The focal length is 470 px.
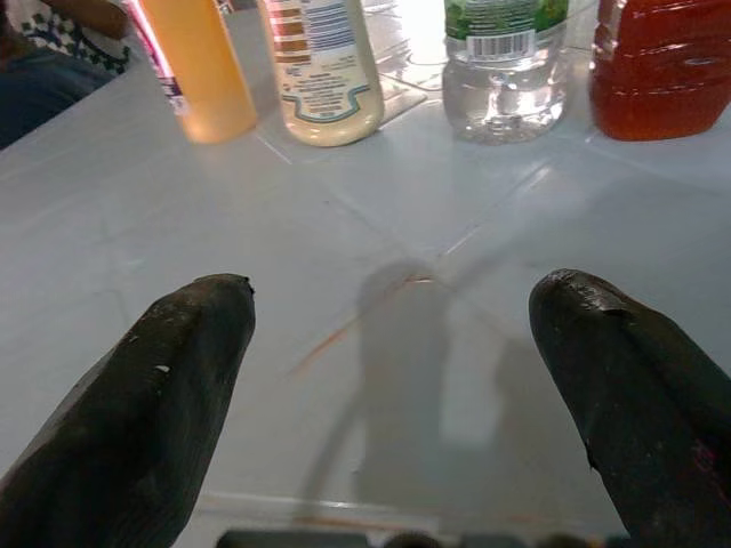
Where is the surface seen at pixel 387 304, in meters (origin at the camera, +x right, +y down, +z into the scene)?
(0.007, 0.011, 0.173)

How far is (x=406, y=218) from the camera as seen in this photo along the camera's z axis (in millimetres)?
211

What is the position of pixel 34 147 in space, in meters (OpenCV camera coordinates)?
(-0.291, -0.110, 0.404)

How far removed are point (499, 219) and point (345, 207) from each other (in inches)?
2.92

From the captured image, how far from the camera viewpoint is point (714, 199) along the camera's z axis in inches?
7.24

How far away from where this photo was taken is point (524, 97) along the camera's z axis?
22.6 cm

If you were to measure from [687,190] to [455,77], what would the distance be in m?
0.118

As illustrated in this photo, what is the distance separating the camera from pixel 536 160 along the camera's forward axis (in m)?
0.228

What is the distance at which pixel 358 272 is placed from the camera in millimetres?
190

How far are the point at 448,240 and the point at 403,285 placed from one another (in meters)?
0.031

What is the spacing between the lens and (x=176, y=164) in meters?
0.308

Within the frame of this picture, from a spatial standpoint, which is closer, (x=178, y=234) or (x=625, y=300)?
(x=625, y=300)

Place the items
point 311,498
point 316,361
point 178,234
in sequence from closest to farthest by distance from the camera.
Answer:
point 311,498, point 316,361, point 178,234

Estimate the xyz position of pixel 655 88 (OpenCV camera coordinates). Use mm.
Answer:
(127, -82, 205)

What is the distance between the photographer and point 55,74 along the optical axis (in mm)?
793

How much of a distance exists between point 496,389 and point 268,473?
0.070 metres

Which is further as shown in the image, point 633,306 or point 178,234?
point 178,234

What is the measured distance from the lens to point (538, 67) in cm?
21.7

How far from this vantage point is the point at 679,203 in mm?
185

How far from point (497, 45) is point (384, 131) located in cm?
8.9

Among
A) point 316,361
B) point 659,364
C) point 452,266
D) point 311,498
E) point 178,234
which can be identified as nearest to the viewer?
point 659,364

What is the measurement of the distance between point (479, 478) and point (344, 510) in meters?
0.036

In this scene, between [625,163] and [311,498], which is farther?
[625,163]
